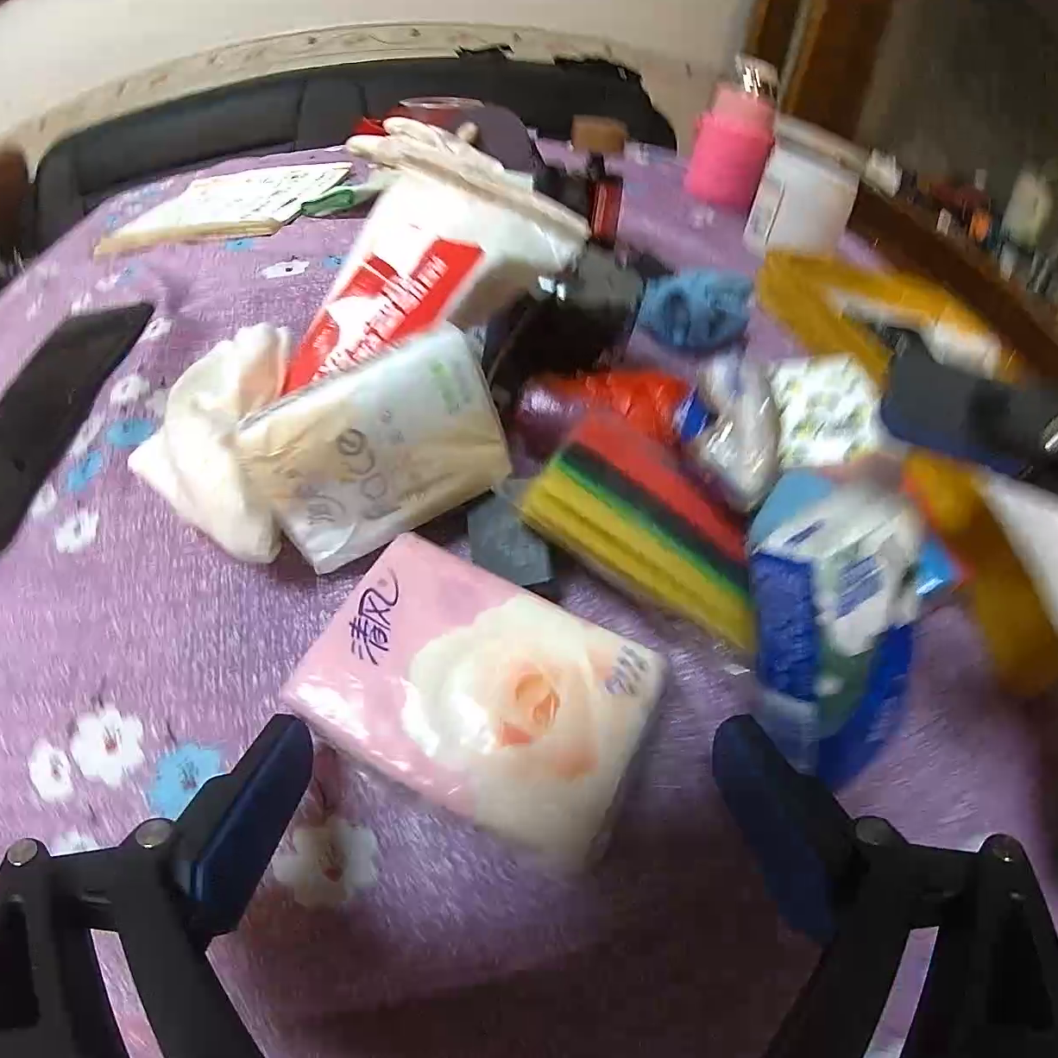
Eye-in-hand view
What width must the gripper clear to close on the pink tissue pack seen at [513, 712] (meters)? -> 0.051 m.
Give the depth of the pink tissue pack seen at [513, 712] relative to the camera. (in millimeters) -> 108 mm.
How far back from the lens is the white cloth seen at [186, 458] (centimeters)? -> 12.6 cm.
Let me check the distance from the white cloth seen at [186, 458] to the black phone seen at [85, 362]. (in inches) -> 6.0 in.
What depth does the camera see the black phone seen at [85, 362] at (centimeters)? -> 18.4 cm.
